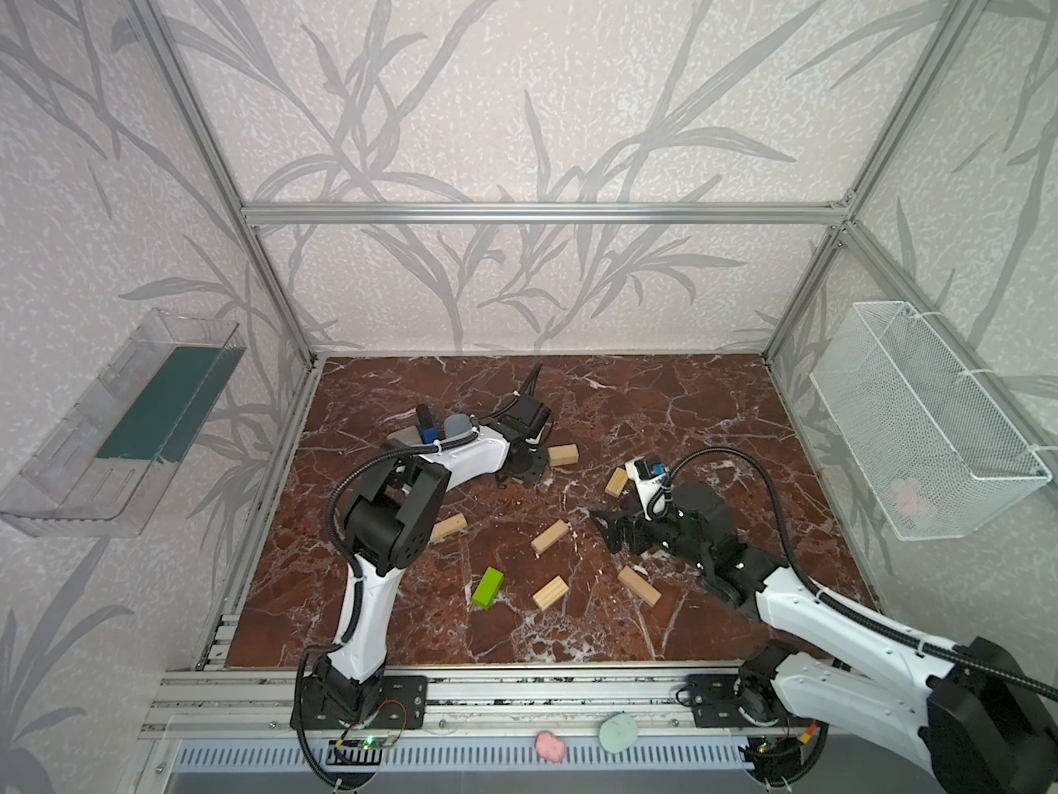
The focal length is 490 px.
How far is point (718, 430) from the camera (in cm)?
109.9
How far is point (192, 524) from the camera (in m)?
0.855
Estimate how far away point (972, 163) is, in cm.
73.3
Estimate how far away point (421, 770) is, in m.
0.704
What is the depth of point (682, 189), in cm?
96.2
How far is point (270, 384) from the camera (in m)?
1.120
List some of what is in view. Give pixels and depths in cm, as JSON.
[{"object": "green putty blob", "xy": [618, 732], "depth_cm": 70.7}, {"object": "pink putty blob", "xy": [548, 746], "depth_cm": 69.6}, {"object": "green sheet in bin", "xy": [170, 410], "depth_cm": 65.1}, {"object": "green block", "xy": [489, 583], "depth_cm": 85.4}, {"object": "white wire basket", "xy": [920, 460], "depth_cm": 80.3}, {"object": "pink object in basket", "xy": [905, 495], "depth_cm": 76.7}]
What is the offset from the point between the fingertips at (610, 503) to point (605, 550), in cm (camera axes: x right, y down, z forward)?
0.4, 10.4, 7.6
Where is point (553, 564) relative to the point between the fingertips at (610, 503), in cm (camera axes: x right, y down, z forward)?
-9.4, 12.6, 6.1
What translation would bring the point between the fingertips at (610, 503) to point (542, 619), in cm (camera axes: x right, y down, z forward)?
-11.7, 20.1, 0.1
